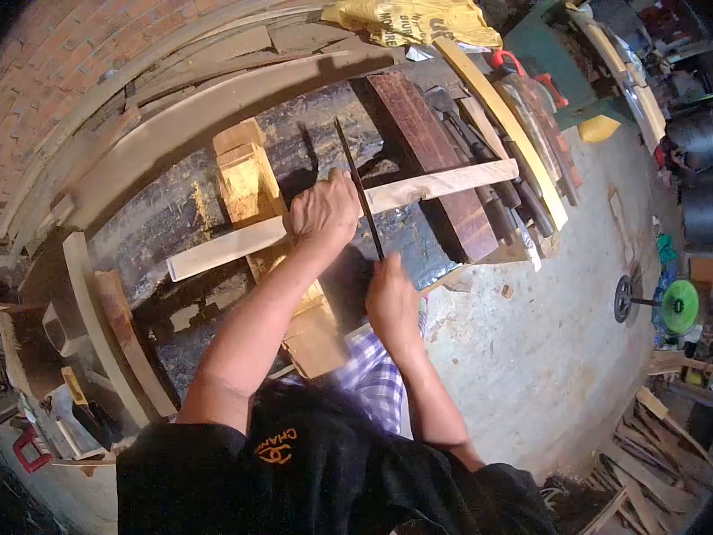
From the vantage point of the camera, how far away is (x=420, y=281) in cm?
44.4

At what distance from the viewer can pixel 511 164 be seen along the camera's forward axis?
0.403 m

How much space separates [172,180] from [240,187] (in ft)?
0.477

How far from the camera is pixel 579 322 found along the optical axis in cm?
131.9

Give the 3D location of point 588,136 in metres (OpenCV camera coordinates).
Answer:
(1.755, -0.997, 1.332)

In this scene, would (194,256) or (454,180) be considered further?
(454,180)

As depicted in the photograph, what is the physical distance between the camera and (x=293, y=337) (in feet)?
1.244

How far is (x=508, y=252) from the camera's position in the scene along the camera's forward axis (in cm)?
67.3

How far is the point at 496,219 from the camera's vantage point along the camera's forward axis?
438mm

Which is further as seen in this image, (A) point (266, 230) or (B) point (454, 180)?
(B) point (454, 180)

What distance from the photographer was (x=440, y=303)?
115.8 centimetres

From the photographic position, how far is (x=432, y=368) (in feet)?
1.106

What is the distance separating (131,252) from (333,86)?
461 mm

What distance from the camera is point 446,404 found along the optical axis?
0.324m

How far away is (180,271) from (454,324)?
3.704 ft

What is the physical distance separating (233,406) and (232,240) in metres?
0.215

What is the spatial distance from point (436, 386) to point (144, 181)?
959mm

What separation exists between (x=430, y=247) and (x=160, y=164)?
2.656ft

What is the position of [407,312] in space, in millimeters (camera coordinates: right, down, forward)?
(65, 57, 346)

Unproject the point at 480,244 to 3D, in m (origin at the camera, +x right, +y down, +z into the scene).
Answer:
(0.205, -0.039, 0.422)
